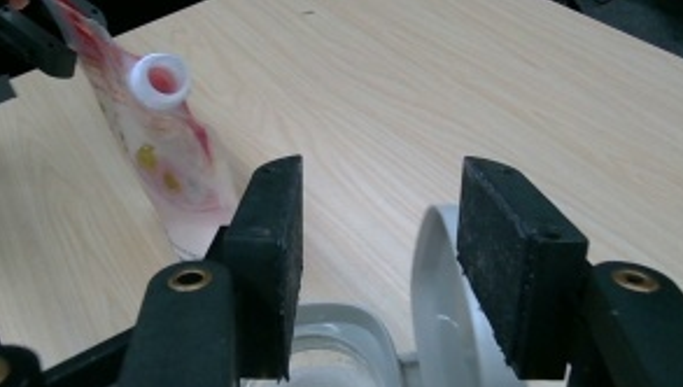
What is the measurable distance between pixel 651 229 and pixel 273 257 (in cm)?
36.5

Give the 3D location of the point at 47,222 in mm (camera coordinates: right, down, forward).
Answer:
(-225, 22, 388)

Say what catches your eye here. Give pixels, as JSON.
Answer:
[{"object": "raised lid", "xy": [458, 350]}]

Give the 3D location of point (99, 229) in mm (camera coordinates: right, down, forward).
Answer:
(-182, 27, 381)

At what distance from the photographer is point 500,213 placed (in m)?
0.083

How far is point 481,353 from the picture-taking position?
12.7 centimetres

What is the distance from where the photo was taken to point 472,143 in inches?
16.48

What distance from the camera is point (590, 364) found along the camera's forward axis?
0.232 feet

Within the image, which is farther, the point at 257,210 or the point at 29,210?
the point at 29,210

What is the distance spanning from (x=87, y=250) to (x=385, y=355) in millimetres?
260

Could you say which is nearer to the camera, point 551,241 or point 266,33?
point 551,241

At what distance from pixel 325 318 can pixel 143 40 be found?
0.439 m

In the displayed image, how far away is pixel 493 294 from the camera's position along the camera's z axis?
0.087 metres

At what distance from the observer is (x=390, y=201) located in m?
0.384

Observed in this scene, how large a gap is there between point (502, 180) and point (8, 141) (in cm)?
48.7

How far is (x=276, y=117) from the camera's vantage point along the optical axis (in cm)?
45.0

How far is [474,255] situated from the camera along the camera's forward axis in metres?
0.095

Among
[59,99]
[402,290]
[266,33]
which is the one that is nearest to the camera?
[402,290]
